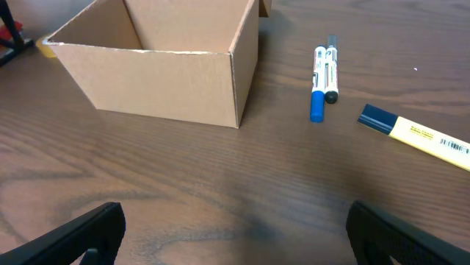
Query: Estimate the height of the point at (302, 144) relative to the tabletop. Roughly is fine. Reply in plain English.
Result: Measured up from the tabletop, the point at (302, 144) is at 0 centimetres.
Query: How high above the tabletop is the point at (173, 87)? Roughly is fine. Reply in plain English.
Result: The point at (173, 87) is 5 centimetres above the tabletop.
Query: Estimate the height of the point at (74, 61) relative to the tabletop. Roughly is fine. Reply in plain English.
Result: The point at (74, 61) is 7 centimetres above the tabletop.
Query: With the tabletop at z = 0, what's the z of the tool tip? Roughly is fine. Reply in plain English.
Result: To bring its tips level with the tabletop, the hand must descend 12 centimetres.
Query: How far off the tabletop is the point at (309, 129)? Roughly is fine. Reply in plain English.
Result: Relative to the tabletop, the height of the point at (309, 129) is 0 centimetres.
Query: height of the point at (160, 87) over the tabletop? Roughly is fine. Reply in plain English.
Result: Measured up from the tabletop, the point at (160, 87) is at 5 centimetres.
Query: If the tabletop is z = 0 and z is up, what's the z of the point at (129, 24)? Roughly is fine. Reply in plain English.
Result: Relative to the tabletop, the height of the point at (129, 24) is 5 centimetres.
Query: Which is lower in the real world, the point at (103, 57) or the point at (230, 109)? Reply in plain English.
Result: Of the point at (103, 57) and the point at (230, 109), the point at (230, 109) is lower.
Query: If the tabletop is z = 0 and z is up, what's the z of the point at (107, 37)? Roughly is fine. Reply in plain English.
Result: The point at (107, 37) is 6 centimetres above the tabletop.
